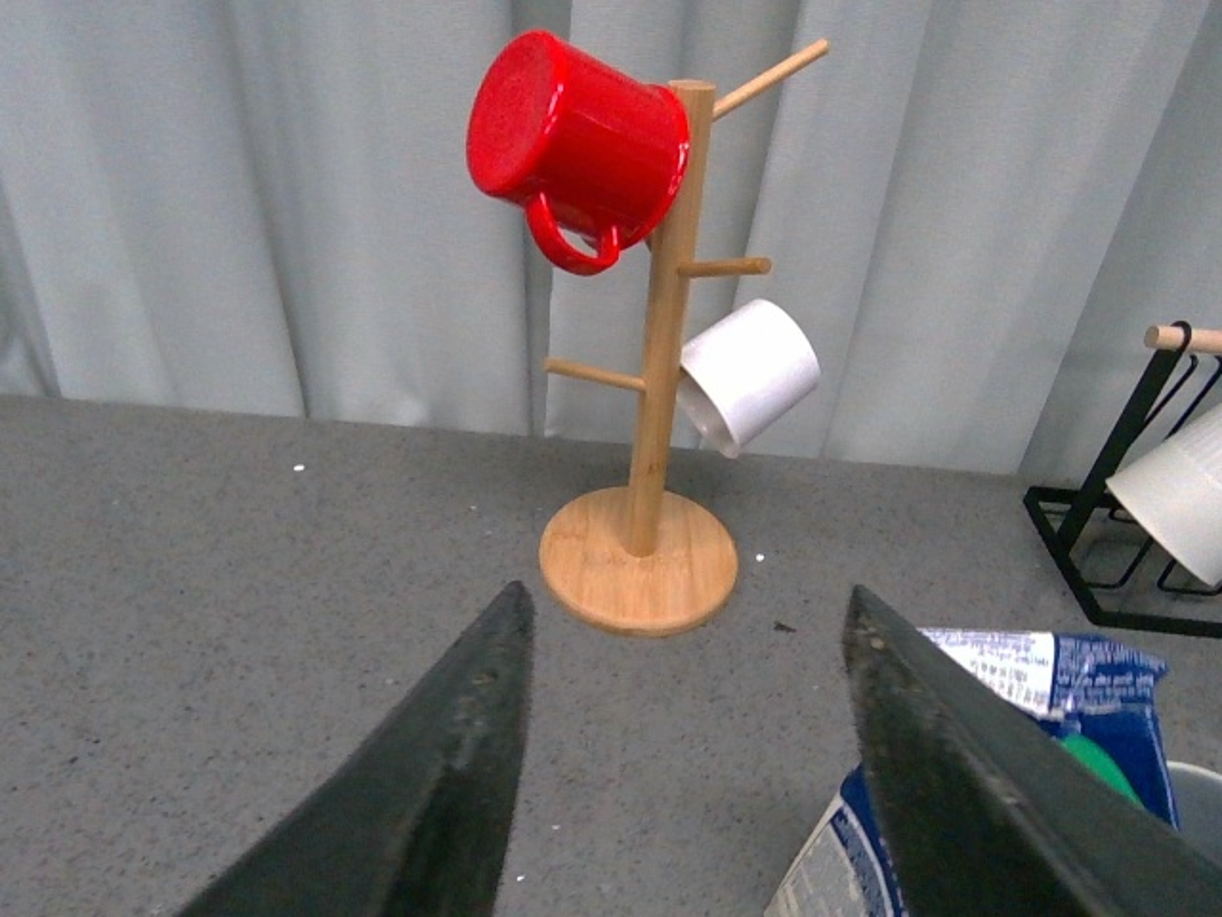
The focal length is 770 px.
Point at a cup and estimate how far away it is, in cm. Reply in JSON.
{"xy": [583, 144], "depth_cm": 29.6}
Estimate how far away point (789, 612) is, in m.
0.479
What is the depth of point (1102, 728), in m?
0.185
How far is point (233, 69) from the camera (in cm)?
47.9
